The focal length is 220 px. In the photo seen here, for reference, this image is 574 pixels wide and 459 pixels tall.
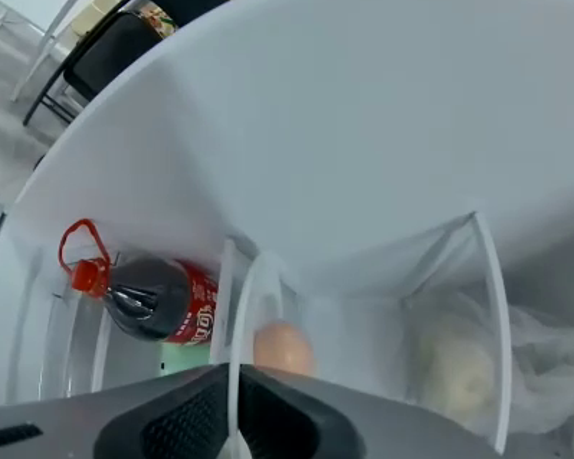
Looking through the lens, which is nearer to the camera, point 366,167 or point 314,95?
point 314,95

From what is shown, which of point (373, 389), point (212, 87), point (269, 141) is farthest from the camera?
point (373, 389)

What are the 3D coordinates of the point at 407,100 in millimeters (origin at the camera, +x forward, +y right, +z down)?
(82, 50, -53)

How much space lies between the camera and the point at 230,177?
125 millimetres

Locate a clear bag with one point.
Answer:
[472, 366]

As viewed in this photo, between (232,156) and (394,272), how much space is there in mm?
240

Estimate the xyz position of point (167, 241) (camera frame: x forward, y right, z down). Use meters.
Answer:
(0.193, -0.117, 0.009)

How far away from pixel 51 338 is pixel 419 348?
1.880 ft

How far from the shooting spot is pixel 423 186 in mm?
127

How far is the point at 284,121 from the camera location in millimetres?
93

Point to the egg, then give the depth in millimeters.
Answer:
(282, 347), 126 millimeters

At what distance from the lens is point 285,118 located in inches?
3.62

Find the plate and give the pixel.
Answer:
(246, 307)

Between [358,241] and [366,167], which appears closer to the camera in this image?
[366,167]

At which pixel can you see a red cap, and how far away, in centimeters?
(88, 278), 13.9 centimeters

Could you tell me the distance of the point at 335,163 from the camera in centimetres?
11.5

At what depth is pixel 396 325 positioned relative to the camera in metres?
0.361

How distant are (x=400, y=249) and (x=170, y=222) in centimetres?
21.2

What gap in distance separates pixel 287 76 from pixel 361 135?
1.70 inches

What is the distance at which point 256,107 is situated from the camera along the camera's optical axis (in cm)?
8.7

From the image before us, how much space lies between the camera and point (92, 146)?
0.296 feet
